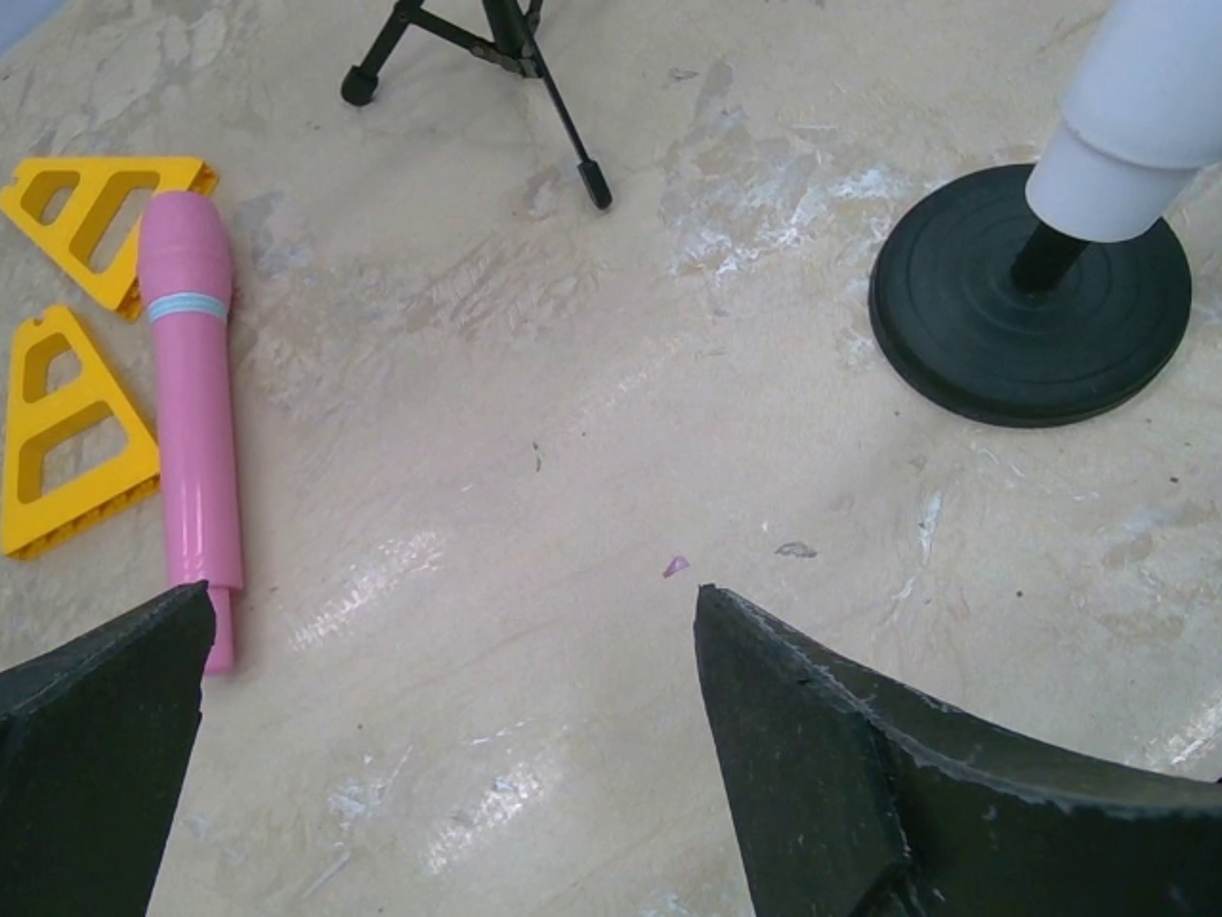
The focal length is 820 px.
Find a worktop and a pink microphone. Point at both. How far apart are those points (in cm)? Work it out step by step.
Worktop: pixel (535, 440), depth ≈ 36.1 cm
Pink microphone: pixel (191, 409), depth ≈ 37.4 cm
Offset across the image ≈ 15.7 cm
Depth offset = 37.4 - 36.1 = 1.3 cm
Straight-line distance = √(offset across the image² + depth offset²) = √(15.7² + 1.3²) = 15.8 cm
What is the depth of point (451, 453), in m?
0.369
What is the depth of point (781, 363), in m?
0.343
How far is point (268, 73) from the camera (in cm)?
46.8
